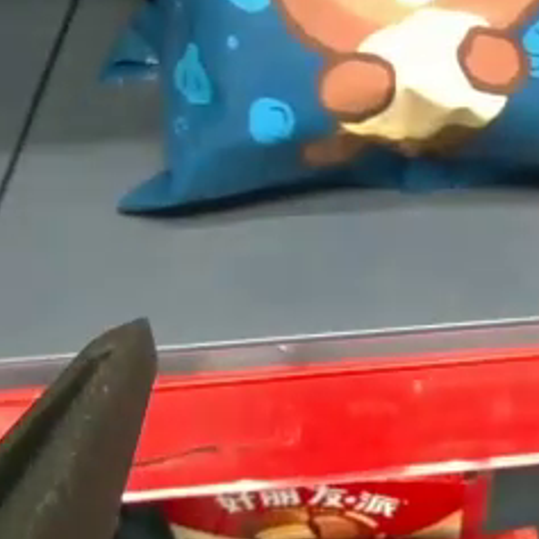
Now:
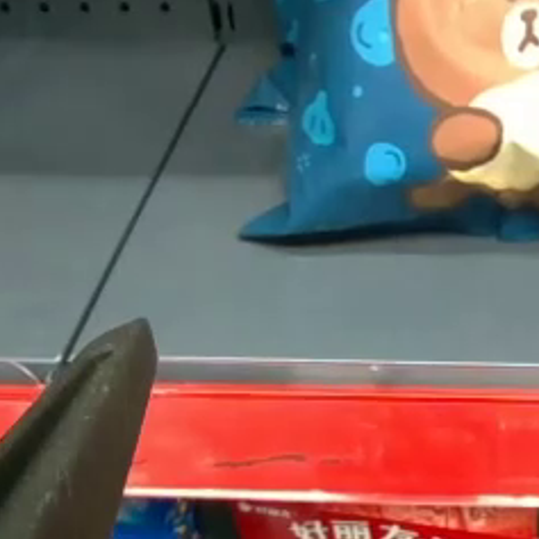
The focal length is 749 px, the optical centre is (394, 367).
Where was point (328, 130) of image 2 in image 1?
[204, 88]
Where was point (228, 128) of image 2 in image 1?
[94, 88]
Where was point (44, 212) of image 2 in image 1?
out of view
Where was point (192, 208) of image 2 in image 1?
[62, 182]
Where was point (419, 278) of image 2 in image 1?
[322, 241]
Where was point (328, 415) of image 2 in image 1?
[240, 400]
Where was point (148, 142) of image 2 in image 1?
[4, 109]
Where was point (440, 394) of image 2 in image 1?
[356, 366]
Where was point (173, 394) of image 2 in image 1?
hidden
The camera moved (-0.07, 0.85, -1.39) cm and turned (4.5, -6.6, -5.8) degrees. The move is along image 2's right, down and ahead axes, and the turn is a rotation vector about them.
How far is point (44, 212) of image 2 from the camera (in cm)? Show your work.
Same point in image 1: out of view, so can't triangulate
Depth ≈ 31.4 cm
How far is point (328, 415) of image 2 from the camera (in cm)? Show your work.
Same point in image 1: (240, 400)
Lens distortion: small
Corrected for the turn = (240, 400) rotated by (-4.5, 6.6, 5.8) degrees = (322, 447)
Shift in y = 447 − 415 = 32 px
Pixels from centre = 447 − 367 = 80 px
Depth = (focal length × move down − pixels from centre × move ahead) / shift = (749 × 0.85 − 80 × (-1.39)) / 32 = (636.65 − (-111.2)) / 32 = 747.85 / 32 = 23.4 cm
